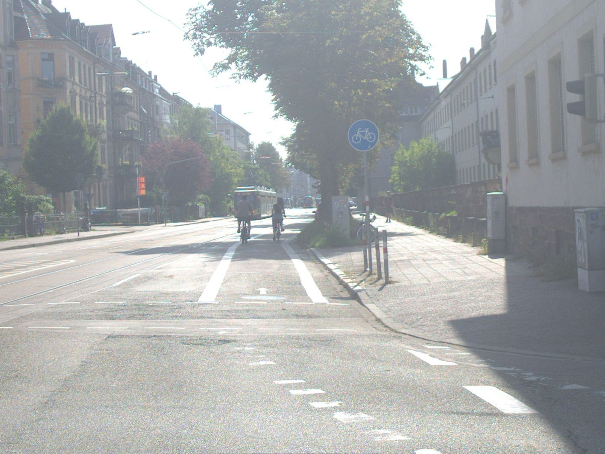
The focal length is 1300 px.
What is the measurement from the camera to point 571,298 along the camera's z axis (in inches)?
658

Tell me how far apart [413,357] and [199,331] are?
3332 mm

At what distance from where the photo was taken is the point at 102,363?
1217cm

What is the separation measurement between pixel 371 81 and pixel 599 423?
3623cm

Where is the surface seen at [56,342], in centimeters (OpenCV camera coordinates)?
(-263, 123, 1387)

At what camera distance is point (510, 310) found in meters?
16.3

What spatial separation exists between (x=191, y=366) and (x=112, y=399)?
2101 millimetres

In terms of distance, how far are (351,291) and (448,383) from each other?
11.9 meters

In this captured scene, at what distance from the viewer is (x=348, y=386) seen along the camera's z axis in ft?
33.9

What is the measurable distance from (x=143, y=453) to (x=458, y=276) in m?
14.5

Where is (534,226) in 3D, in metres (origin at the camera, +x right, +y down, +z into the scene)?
(4.49, -0.01, 25.17)

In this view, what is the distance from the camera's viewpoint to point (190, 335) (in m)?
14.7

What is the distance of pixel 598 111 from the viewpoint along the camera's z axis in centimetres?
1628

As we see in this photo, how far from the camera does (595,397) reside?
957 cm

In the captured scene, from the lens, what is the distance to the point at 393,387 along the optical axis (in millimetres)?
10329

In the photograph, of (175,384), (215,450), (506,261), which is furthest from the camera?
(506,261)

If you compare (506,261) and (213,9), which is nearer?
(506,261)

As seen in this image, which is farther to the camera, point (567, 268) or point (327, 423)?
point (567, 268)

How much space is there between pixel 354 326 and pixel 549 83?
28.3 ft

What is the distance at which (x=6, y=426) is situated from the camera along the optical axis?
28.4ft

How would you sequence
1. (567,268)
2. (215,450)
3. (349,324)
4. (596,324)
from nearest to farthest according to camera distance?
1. (215,450)
2. (596,324)
3. (349,324)
4. (567,268)

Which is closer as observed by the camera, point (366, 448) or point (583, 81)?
point (366, 448)

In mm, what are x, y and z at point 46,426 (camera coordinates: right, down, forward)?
(-1698, 1316, 8593)
